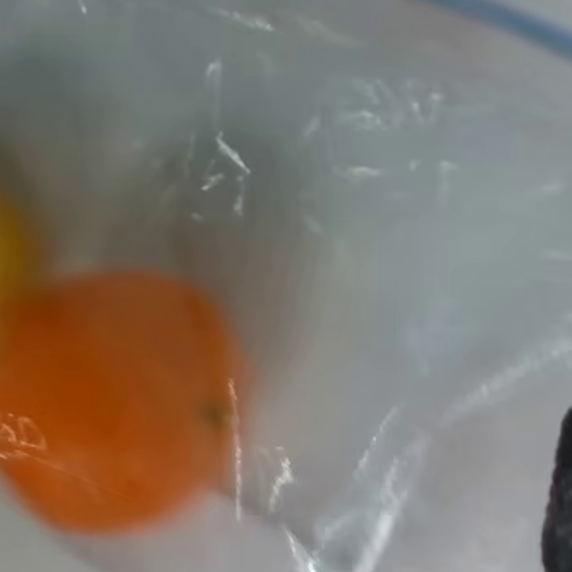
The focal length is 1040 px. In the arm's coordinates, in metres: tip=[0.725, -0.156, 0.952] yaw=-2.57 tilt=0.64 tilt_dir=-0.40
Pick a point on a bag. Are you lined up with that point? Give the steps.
Bag: at (401, 179)
Where the gripper would land if lowered straight down: (385, 392)
Offset right in the image ≈ 0.007 m
Offset up in the image ≈ 0.062 m
Image right, in the arm's axes = (cos(yaw), sin(yaw)) = (cos(-2.57), sin(-2.57)) = (-0.841, -0.541)
Image up, in the arm's axes = (-sin(yaw), cos(yaw)) = (0.541, -0.841)
Move = offset right × image right + offset up × image up = 0.007 × (-0.841, -0.541) + 0.062 × (0.541, -0.841) = (0.028, -0.056) m
Target = tip + move = (0.725, -0.156) + (0.028, -0.056) = (0.753, -0.212) m
Length of the move = √(0.028² + (-0.056)²) = 0.063 m
Lined up (within 0.02 m)? 0.063 ≥ 0.02, so no
